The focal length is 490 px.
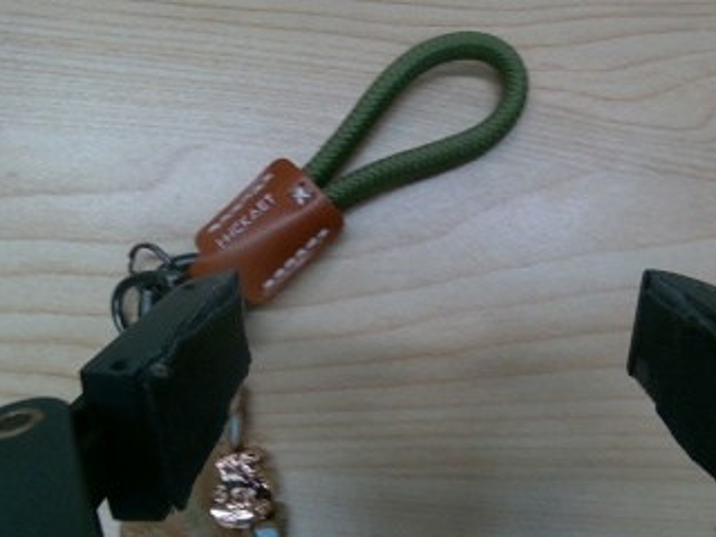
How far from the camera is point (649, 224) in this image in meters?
0.129

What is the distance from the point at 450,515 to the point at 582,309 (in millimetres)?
66

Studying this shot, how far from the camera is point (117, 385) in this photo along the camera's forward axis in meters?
0.065

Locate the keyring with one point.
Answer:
(374, 168)

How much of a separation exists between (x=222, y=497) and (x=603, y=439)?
10.0cm

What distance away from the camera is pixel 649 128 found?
13.2 cm

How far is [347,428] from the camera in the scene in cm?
12.9

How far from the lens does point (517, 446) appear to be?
0.127m

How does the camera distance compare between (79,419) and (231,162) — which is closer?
(79,419)

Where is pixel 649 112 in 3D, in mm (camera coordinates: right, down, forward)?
(84, -45, 132)

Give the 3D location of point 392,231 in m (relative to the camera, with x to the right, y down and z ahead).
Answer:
(0.010, -0.010, 0.133)

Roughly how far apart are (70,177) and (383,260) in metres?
0.088

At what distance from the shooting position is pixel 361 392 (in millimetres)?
130

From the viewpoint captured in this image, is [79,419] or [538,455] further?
[538,455]

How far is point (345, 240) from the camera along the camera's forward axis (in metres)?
0.133

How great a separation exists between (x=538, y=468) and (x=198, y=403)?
0.306ft

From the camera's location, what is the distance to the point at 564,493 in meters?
0.125

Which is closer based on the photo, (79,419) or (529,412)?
(79,419)
